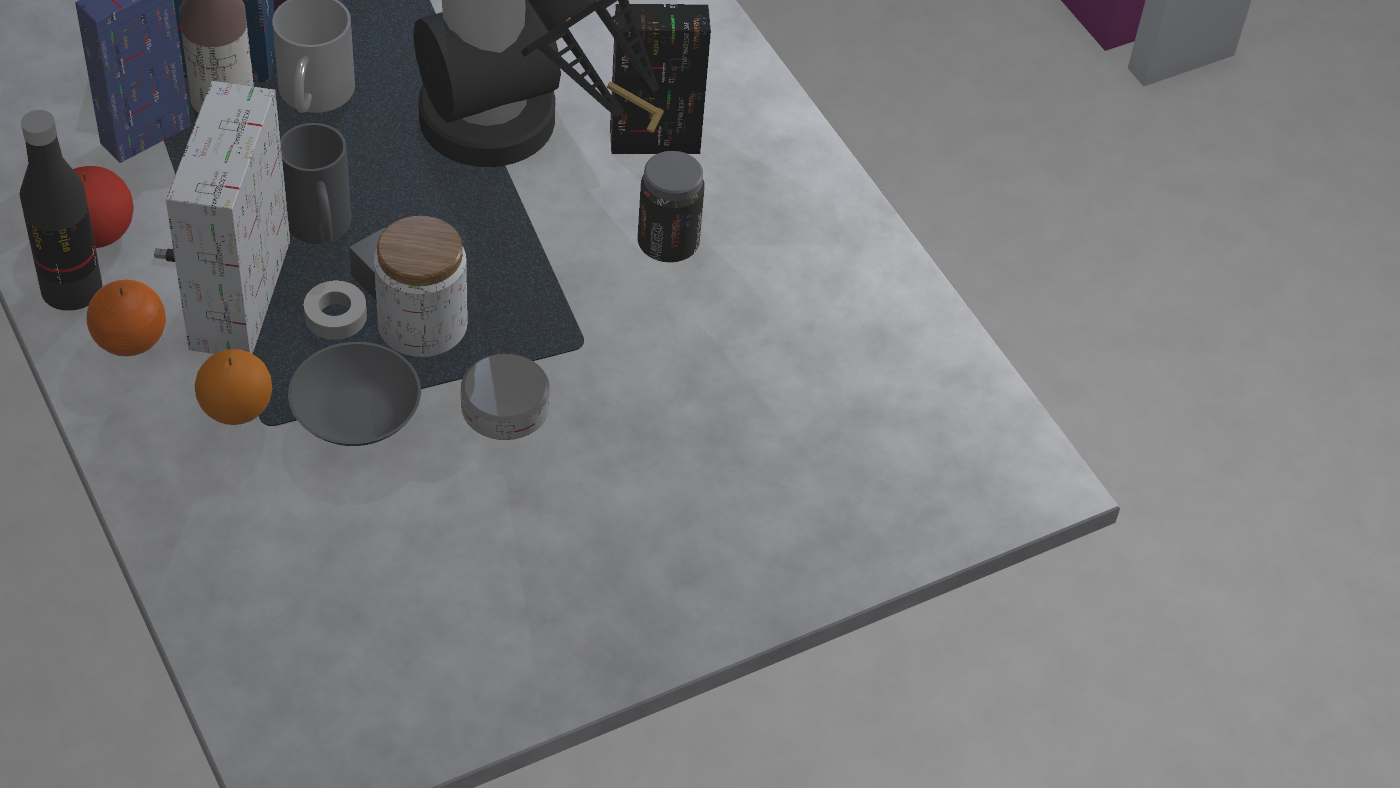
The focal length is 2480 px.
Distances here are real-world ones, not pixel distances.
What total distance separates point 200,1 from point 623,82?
43.2 centimetres

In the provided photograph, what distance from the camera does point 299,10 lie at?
2.616 meters

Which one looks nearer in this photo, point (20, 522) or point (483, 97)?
point (483, 97)

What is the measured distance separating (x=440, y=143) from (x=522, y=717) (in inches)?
27.16

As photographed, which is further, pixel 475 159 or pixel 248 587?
pixel 475 159

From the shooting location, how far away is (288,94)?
2622mm

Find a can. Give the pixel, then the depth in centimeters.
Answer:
[505,396], 236.0 centimeters

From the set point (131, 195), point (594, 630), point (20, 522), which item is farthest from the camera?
point (20, 522)

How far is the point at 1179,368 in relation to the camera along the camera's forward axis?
3.678 m

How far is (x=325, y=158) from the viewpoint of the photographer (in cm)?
250.6

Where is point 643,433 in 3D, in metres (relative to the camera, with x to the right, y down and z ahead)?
(-0.054, 0.038, 2.386)

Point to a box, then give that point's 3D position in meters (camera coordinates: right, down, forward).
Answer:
(675,75), at (-0.025, -0.326, 2.536)

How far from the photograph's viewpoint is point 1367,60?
4.130 metres

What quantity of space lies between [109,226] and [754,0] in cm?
187.7

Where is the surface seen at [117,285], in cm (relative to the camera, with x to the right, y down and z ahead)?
(-55.8, -10.4, 237.6)

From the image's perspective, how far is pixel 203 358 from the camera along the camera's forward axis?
241.2cm

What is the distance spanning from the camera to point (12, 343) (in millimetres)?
3572

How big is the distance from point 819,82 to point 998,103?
11.47 inches

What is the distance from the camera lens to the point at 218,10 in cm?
249.2
